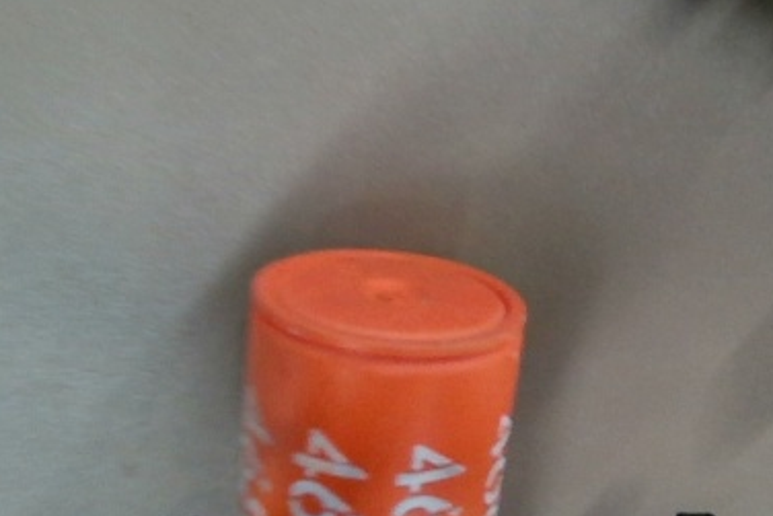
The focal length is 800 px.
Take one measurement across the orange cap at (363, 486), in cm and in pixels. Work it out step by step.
True size ≈ 4.1 cm
Opposite edges: (243, 480), (497, 494)
Size in the image = √((497 − 243)² + (494 − 480)²) = 254 px
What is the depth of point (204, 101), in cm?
14.4
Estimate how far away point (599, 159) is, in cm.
15.4
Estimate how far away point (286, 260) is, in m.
0.140
